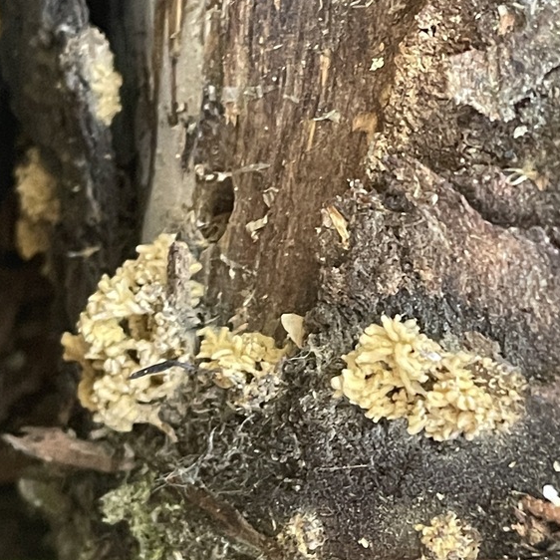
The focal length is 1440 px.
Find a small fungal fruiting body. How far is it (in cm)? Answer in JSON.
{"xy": [131, 340], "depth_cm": 20.2}
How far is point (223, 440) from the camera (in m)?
0.199
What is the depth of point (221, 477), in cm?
20.0
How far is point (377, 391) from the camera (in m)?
0.185
